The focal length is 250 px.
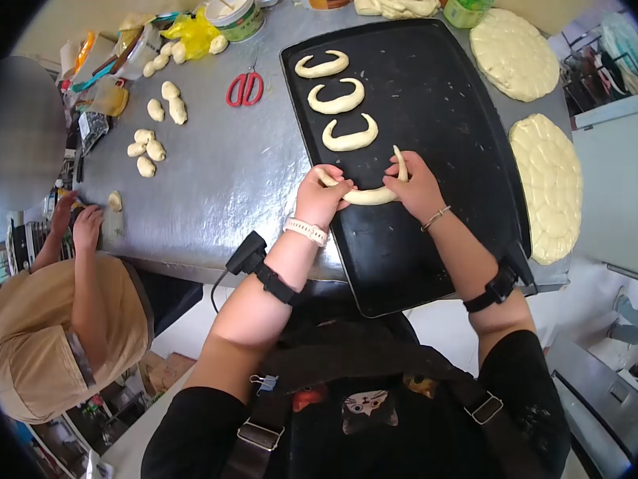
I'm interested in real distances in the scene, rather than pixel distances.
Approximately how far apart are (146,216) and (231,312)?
0.465m

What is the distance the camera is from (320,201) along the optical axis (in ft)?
1.159

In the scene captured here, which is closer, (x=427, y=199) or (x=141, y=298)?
(x=427, y=199)

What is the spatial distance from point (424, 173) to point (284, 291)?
0.270 meters

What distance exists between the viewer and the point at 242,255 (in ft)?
1.124

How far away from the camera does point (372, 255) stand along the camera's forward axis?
0.451 m

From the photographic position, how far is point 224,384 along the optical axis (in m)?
0.247

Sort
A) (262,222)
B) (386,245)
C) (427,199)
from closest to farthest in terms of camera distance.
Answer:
1. (427,199)
2. (386,245)
3. (262,222)

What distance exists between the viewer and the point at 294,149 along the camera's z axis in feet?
1.522

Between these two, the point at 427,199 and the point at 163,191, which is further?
the point at 163,191

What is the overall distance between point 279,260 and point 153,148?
0.474m

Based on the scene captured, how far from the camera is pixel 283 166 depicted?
18.67 inches

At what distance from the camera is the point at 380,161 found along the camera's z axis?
0.439 meters

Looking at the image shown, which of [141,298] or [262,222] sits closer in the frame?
[262,222]

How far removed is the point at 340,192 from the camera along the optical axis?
0.366m

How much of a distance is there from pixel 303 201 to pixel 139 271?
561mm

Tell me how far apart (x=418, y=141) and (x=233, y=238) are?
0.435m

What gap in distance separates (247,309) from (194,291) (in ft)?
2.025

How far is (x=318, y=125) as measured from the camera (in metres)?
0.441

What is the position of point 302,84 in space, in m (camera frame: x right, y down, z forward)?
(-0.038, -0.319, 0.435)

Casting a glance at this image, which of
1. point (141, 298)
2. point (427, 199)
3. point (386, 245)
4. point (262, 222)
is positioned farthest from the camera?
point (141, 298)

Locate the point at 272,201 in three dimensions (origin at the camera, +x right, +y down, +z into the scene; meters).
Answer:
(-0.094, -0.076, 0.491)

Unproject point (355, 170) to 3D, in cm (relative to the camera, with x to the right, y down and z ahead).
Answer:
(6.8, -13.1, 44.9)
